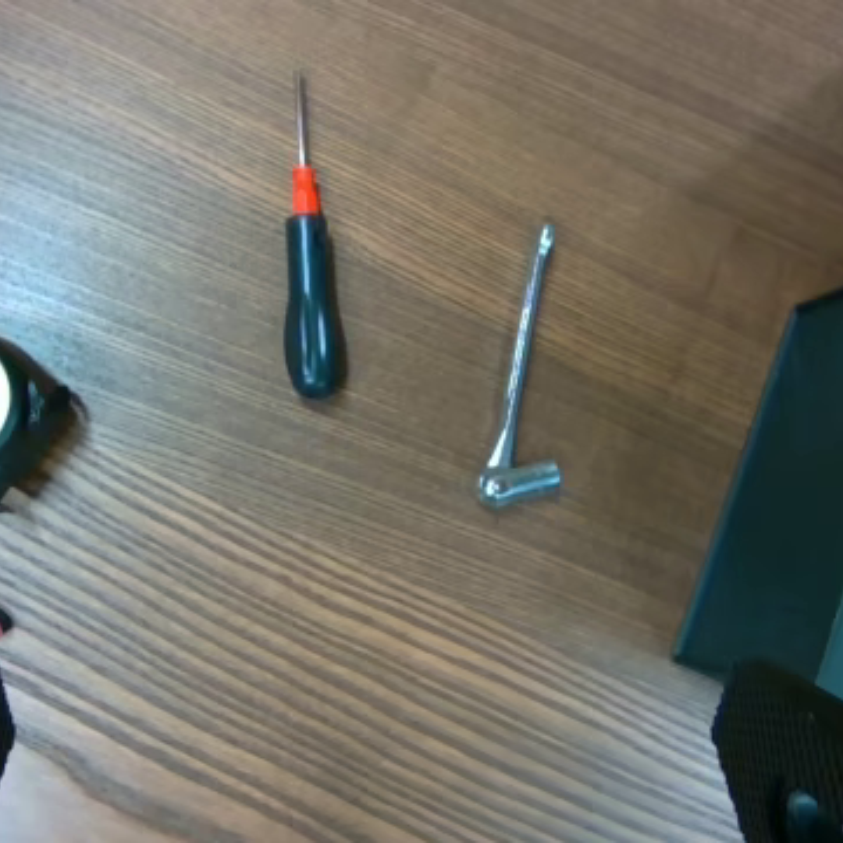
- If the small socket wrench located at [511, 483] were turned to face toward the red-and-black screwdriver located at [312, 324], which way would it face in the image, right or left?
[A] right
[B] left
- B
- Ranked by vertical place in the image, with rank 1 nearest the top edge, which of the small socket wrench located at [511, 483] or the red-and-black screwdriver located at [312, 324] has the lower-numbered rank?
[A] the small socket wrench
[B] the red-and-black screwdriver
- B
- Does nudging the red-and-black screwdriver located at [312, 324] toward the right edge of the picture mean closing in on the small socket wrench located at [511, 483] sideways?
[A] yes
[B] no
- A
